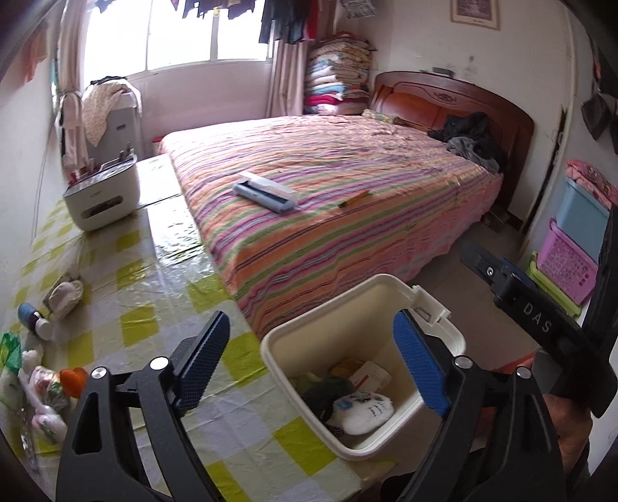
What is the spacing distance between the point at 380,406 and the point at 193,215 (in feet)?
1.618

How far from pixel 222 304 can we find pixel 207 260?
0.315ft

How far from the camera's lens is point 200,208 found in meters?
0.490

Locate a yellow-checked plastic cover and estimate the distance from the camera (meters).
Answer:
(135, 324), 0.237 meters

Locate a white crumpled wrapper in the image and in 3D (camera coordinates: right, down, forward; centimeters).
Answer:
(363,411), at (6.2, 18.6, 22.9)

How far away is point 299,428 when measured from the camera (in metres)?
0.174

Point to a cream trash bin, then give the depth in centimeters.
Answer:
(390, 297), 33.7 centimeters

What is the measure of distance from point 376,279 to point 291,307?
0.203m

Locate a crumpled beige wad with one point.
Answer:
[65,293]

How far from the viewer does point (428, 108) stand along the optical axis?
5.496ft

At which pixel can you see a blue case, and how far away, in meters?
(261, 195), 0.464 meters

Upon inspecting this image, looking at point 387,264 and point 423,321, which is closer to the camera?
point 423,321

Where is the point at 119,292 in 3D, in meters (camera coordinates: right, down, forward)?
(-0.289, 0.061, 0.272)

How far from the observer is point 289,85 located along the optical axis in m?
2.299

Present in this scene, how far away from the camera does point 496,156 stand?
1.140 m

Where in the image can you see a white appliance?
[102,197]

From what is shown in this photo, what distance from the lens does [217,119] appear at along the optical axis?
2.272 m

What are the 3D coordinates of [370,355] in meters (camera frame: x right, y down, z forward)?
(0.109, 0.187, 0.397)

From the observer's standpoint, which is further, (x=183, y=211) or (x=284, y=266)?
(x=183, y=211)

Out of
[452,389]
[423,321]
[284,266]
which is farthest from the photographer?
[284,266]

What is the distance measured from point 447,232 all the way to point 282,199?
2.543 ft

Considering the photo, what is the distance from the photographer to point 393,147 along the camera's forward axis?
39.84 inches

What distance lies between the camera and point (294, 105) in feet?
7.898
